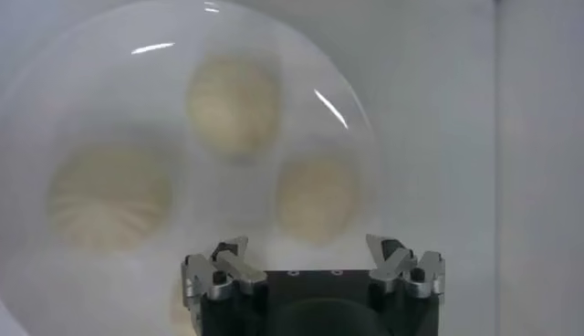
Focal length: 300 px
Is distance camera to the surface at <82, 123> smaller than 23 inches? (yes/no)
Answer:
yes
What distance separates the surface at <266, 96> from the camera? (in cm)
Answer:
about 29 centimeters
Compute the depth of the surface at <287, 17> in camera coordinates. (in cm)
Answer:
about 30 centimeters
